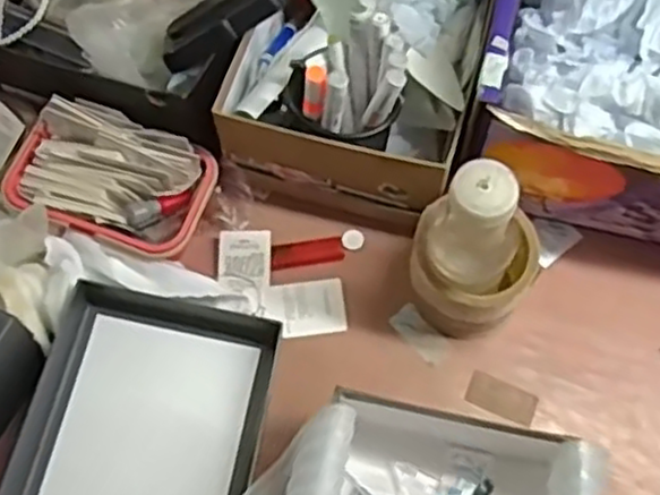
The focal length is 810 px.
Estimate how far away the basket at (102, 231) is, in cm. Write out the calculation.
Endpoints: (17, 149), (203, 215)
Actual size ≈ 16.2 cm
Size in the image = √((203 − 17)² + (215 − 149)²) = 197 px
Depth = focal length × actual size ÷ size in the image = 810 × 16.2 ÷ 197 = 66.6 cm
